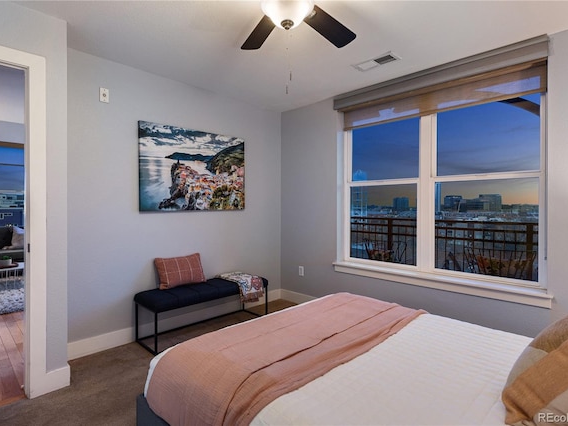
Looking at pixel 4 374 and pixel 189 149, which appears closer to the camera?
pixel 4 374

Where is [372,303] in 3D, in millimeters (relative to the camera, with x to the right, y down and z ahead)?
(648, 663, 2379)

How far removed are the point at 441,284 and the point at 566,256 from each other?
3.04 ft

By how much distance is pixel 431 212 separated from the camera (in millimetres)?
3223

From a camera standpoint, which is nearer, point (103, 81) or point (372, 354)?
point (372, 354)

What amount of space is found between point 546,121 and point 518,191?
0.58m

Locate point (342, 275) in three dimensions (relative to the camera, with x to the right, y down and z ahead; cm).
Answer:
(68, 72, 376)

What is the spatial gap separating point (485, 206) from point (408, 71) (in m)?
1.44

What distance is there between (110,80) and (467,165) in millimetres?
3325

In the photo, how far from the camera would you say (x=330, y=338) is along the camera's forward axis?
1.80 metres

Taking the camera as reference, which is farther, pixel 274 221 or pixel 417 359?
pixel 274 221

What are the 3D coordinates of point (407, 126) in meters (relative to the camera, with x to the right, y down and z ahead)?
(1.30, -0.91, 3.41)

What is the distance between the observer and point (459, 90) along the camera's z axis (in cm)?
290

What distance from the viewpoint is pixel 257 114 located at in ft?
13.6

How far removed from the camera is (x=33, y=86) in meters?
2.11

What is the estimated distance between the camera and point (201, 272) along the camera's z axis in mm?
3411

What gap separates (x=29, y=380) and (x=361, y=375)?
217 cm

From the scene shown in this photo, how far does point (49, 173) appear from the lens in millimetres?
2191

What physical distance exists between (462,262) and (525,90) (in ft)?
5.10

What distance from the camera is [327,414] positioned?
1.15m

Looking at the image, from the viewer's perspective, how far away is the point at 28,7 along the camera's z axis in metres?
2.08

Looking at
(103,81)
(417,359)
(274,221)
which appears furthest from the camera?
(274,221)

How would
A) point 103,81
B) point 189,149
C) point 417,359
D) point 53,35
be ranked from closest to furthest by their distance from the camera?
point 417,359, point 53,35, point 103,81, point 189,149
